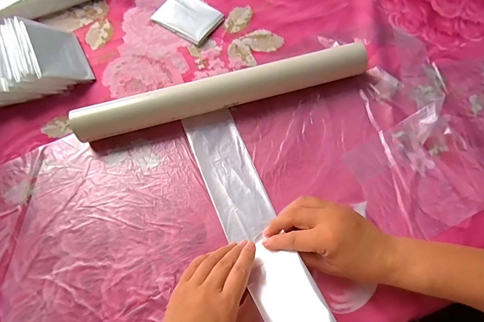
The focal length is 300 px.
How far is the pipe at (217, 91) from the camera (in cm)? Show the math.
Edge pixels: (71, 129), (366, 55)
Actual size ≈ 37.2 cm
Apparent size = √((366 - 71)² + (129 - 55)²) = 304 px
Depth = focal length · actual size / apparent size = 300 · 37.2 / 304 = 36.7 cm
